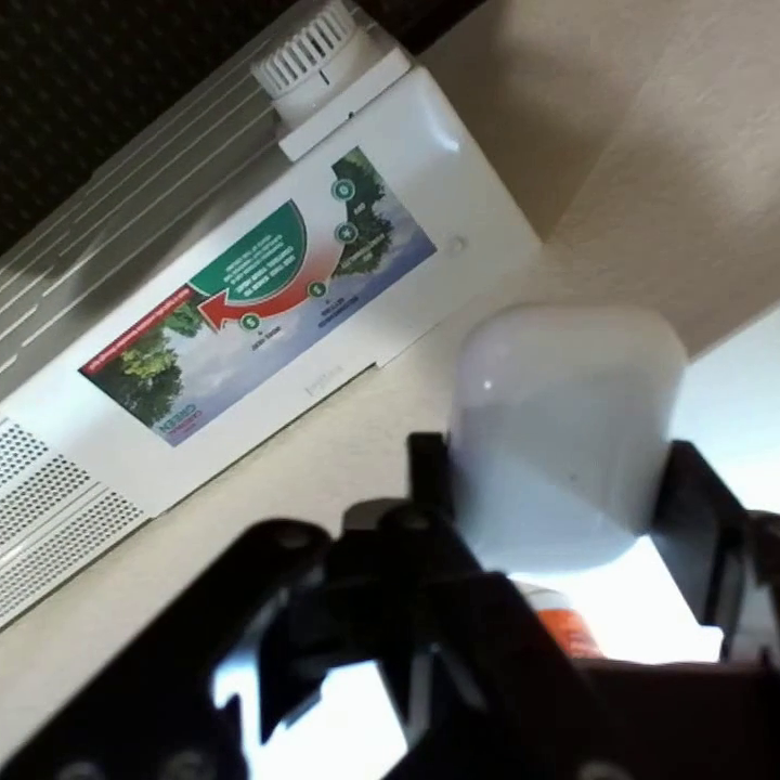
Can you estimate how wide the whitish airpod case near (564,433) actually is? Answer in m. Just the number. 0.043
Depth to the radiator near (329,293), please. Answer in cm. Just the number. 46.2
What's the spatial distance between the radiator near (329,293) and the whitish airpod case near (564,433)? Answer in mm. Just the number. 329
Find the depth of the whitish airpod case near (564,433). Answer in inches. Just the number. 5.9
